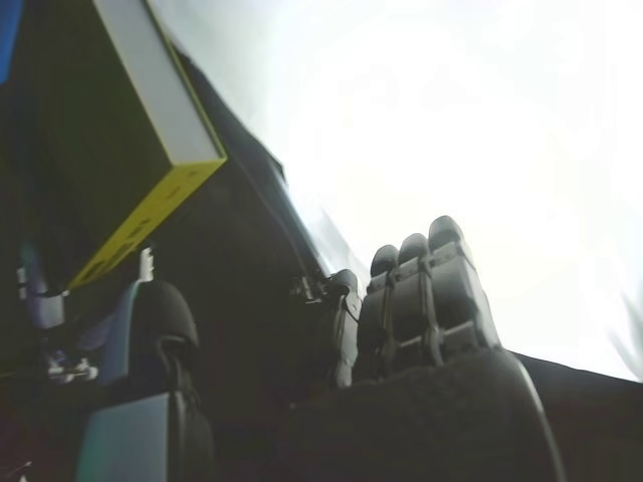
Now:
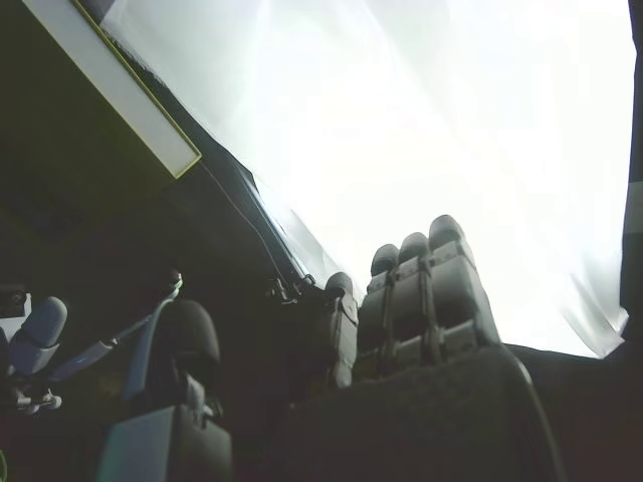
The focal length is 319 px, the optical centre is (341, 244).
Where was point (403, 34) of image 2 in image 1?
[457, 27]
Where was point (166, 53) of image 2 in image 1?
[204, 39]
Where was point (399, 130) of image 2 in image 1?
[443, 130]
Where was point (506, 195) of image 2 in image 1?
[555, 206]
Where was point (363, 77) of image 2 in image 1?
[409, 72]
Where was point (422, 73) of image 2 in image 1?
[474, 70]
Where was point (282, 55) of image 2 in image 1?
[324, 45]
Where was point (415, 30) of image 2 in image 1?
[471, 23]
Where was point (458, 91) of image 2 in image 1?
[513, 92]
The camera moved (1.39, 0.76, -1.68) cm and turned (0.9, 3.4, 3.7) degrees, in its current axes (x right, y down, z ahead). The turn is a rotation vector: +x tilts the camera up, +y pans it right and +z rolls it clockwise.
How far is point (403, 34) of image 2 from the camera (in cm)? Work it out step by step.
Same point in image 1: (457, 27)
Lens distortion: too large to triangulate
Estimated depth ≈ 28.9 cm
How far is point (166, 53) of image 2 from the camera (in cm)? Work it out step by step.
Same point in image 1: (204, 39)
Lens distortion: too large to triangulate
Estimated depth ≈ 31.0 cm
